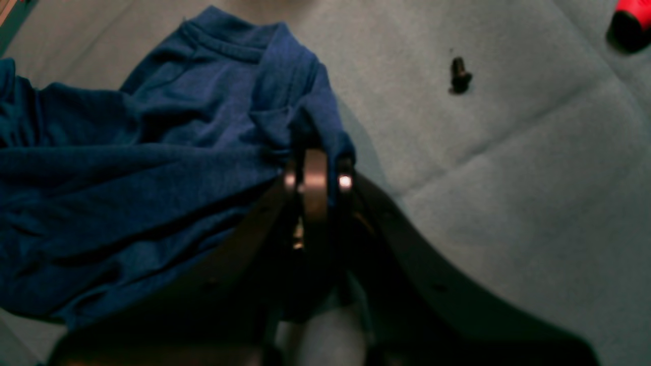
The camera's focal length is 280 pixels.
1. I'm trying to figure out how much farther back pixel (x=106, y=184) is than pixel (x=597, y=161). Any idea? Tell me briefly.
Close to 3.2 cm.
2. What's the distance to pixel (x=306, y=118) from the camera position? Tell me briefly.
11.2 cm.
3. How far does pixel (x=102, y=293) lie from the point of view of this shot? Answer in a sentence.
That's 13.9 cm.
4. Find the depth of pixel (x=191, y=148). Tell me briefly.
Around 13.4 cm.
